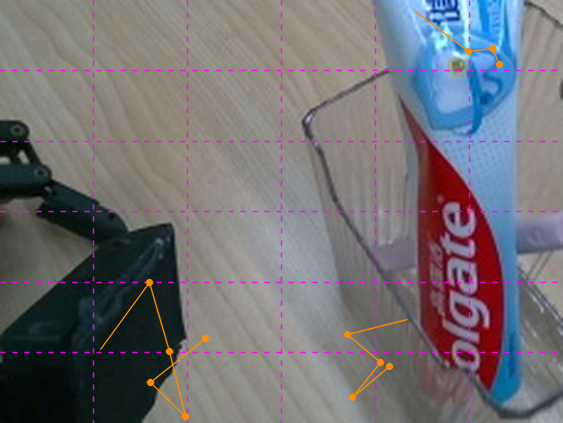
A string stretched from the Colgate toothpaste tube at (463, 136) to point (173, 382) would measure 7 in.
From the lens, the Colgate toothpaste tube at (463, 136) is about 6 in away.
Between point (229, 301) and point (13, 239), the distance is 5 in.
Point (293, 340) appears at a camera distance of 10 in.
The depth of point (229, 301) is 10 in.
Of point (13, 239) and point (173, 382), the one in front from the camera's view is point (173, 382).
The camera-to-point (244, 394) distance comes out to 9 in.
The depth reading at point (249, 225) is 11 in.
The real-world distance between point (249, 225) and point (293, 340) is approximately 3 in.
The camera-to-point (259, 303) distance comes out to 10 in.
